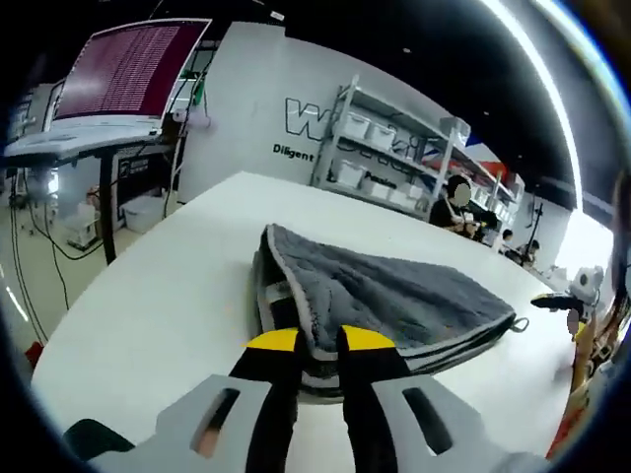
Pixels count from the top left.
Is the spot at 324,181 at less than 4 metres from the camera? (yes/no)
=> Yes
Distance from camera to the spot at 347,136: does it exceed 3 metres? (yes/no)
=> No
The spot at 418,210 and the white tabletop at 157,296: which of them is farther from the lens? Reply in plain English.
=> I'd go with the spot at 418,210.
Can you tell how far the spot at 219,170 is from the camera? No need to be exact. Reply in plain English.
=> Maybe 2.3 metres.
